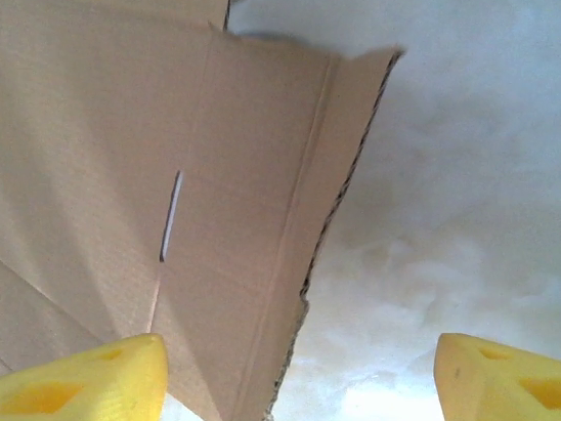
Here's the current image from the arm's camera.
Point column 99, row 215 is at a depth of 19.4 cm.
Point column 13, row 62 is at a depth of 21.9 cm.
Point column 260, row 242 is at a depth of 14.8 cm.
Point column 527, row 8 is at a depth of 9.9 cm.
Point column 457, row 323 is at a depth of 11.5 cm.
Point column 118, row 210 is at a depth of 18.7 cm.
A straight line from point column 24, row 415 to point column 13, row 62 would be 21.8 cm long.
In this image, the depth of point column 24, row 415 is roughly 6.3 cm.
